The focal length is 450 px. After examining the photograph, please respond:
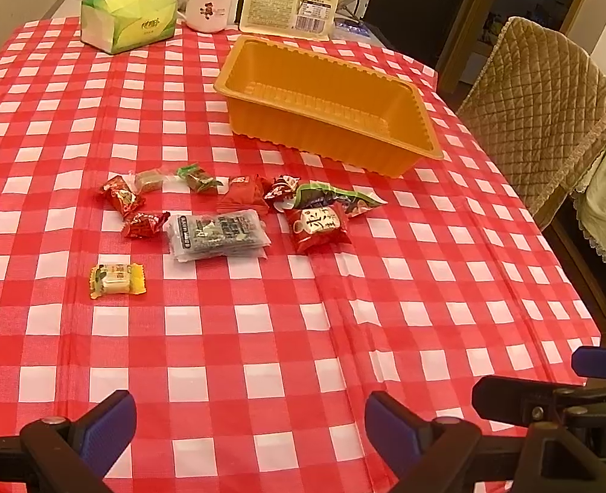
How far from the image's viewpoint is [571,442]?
7.7cm

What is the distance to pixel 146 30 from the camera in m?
0.64

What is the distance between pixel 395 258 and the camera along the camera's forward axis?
0.46 meters

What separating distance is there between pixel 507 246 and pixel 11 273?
54.9cm

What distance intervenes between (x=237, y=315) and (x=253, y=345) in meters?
0.03

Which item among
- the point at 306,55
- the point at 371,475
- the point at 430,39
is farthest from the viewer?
the point at 430,39

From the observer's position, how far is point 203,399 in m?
0.30

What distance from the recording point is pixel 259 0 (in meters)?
0.78

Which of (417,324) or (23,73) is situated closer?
(417,324)

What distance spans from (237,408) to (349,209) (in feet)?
0.79

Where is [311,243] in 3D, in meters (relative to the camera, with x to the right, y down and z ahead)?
(0.008, -0.003, 0.412)

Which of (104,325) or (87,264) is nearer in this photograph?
(104,325)

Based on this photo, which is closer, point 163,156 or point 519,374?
point 519,374

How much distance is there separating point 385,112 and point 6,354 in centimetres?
59.4

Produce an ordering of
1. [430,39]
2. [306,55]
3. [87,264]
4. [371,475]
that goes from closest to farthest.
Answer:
[371,475], [87,264], [306,55], [430,39]

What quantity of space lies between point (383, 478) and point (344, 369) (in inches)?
3.58

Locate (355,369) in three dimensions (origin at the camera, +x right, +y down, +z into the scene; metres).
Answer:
(0.042, 0.095, 0.343)

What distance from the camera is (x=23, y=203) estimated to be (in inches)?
14.64

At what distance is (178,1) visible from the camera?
72.7 centimetres

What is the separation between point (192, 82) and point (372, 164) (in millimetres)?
281

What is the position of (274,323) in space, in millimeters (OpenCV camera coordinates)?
(-22, 62, 359)

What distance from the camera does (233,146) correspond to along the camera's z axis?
0.52 metres

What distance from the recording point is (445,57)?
9.476 feet
